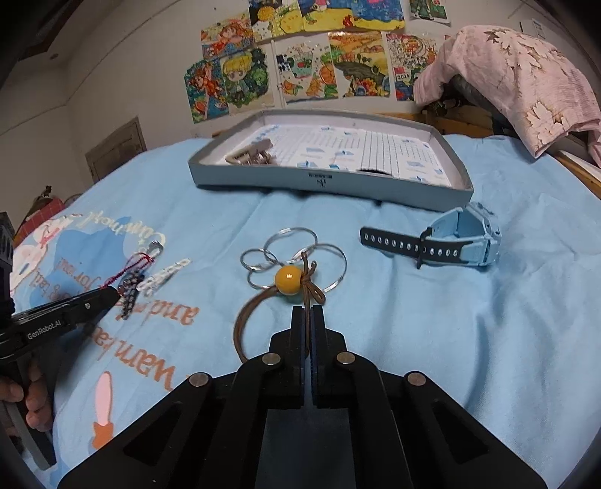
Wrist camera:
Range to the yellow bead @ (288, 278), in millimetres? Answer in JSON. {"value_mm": 132}
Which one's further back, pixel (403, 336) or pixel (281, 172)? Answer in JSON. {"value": "pixel (281, 172)"}
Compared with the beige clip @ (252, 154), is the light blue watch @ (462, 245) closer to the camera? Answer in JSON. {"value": true}
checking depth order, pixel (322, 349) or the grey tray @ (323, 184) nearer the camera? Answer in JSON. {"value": "pixel (322, 349)"}
